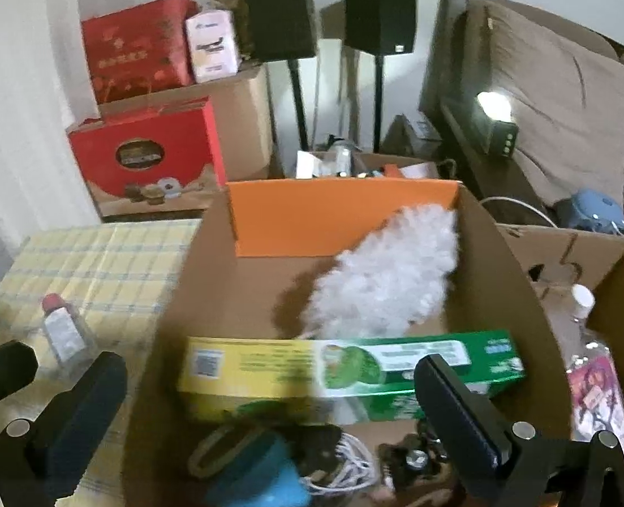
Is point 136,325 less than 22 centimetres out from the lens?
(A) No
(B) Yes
(A)
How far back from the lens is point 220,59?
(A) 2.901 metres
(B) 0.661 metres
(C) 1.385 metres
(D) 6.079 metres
(B)
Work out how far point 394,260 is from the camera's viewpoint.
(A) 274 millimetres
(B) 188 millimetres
(A)
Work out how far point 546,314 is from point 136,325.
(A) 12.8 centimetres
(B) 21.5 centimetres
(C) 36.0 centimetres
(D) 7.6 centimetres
(C)
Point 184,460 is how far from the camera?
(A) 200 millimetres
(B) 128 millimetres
(A)
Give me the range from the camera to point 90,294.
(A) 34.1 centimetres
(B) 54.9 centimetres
(A)
